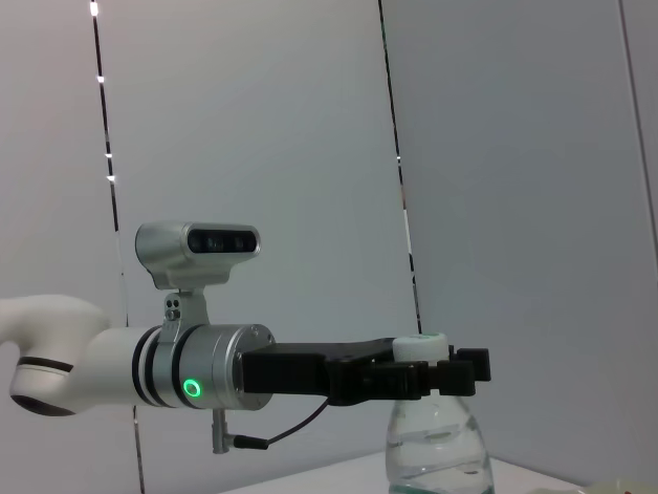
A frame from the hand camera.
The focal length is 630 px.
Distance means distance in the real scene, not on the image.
The distance separating the point at <149, 301> and the point at <630, 141> is roughly 58.7 cm.
Measured from the camera, the point at <636, 239> is 59.4 cm away.
The range from the camera to the point at <149, 301> is 82.5 cm.
Checking the point at <65, 233> against the point at <601, 367>, the one with less depth is the point at <601, 367>.
The point at <319, 116> lies at roughly 92.3 cm from the camera.
Judging by eye, the point at <608, 455> is 64.5 cm from the camera.
Relative to the camera, the point at <630, 141> sits at a depth of 59.1 cm.
